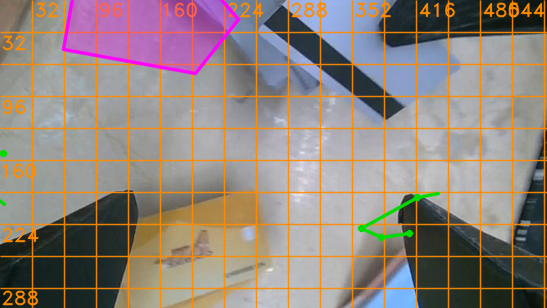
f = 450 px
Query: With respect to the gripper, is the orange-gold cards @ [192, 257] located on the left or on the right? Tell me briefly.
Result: Left, judging by the image.
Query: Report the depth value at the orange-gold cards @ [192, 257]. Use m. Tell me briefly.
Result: Approximately 0.264 metres.
